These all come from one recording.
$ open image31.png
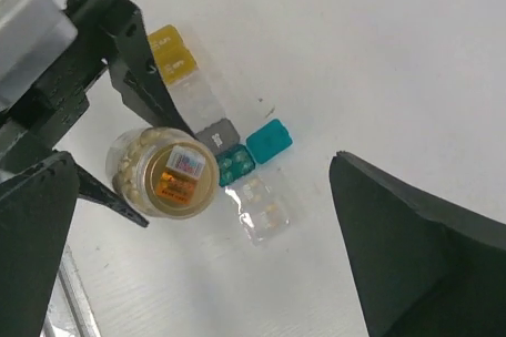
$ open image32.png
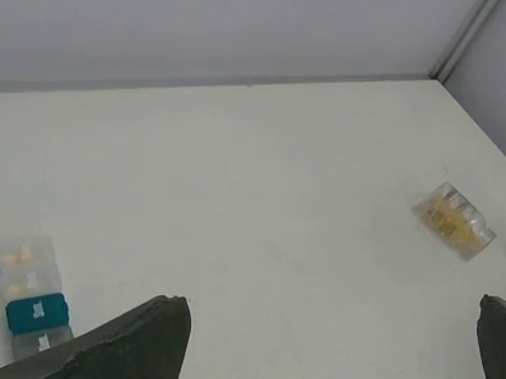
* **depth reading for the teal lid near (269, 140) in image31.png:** 39.2 cm
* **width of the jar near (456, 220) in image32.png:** 5.5 cm
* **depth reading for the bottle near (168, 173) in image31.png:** 20.7 cm
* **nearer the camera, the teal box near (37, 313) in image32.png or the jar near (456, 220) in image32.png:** the teal box
